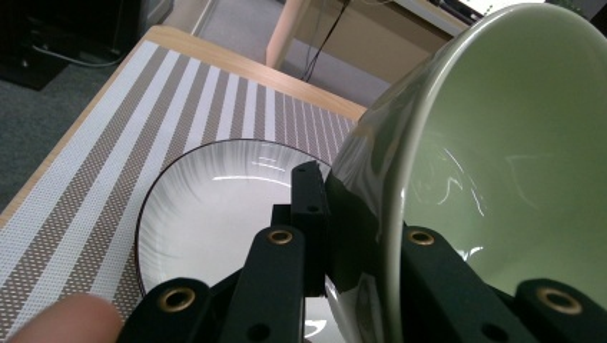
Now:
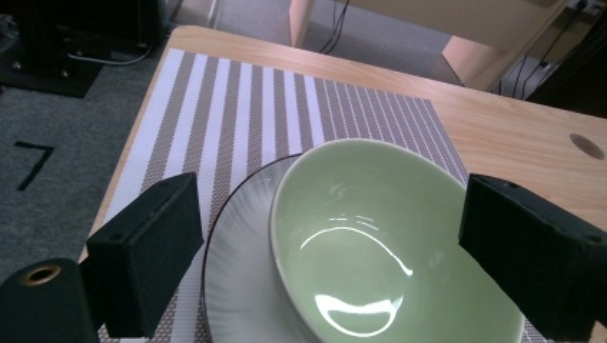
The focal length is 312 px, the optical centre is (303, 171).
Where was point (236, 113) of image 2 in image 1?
[198, 103]
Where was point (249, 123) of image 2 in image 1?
[209, 114]
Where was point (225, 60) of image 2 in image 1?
[196, 60]
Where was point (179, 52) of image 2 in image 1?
[154, 45]
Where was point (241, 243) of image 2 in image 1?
[182, 201]
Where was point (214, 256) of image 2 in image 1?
[154, 201]
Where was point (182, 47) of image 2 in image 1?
[157, 42]
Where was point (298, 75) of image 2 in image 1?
[261, 85]
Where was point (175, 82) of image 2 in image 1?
[145, 67]
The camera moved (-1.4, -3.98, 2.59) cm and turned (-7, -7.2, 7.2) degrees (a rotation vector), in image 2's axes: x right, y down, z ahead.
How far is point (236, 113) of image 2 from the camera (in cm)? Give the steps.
In image 1: (198, 103)
Lens distortion: small
Without the rotation = (198, 103) rotated by (7, 7.2, -7.2) degrees = (228, 76)
Shift in y = 76 - 113 = -37 px
Pixels from centre = 76 - 171 = -95 px
Depth = (focal length * move down - pixels from centre * move ahead) / shift = (312 * (-3.98) - (-95) * 2.59) / (-37) = (-1241.76 - (-246.05)) / (-37) = -995.71 / (-37) = 26.9 cm
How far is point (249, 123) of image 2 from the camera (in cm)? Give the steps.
In image 1: (209, 114)
Lens distortion: small
Without the rotation = (209, 114) rotated by (7, 7.2, -7.2) degrees = (240, 86)
Shift in y = 86 - 123 = -37 px
Pixels from centre = 86 - 171 = -85 px
Depth = (focal length * move down - pixels from centre * move ahead) / shift = (312 * (-3.98) - (-85) * 2.59) / (-37) = (-1241.76 - (-220.15)) / (-37) = -1021.61 / (-37) = 27.6 cm
